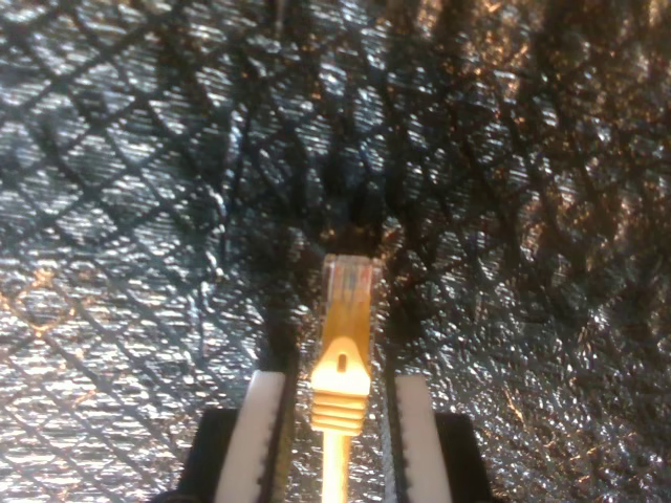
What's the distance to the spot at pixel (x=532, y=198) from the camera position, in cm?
12.8 cm.

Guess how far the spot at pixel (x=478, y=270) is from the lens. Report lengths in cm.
13.6 cm.

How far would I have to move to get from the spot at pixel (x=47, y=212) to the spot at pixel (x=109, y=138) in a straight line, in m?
0.018 m.

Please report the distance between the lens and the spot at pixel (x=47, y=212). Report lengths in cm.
11.2 cm.

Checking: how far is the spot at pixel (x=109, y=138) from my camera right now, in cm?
10.7 cm.

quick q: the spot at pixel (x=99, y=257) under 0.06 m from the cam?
No.

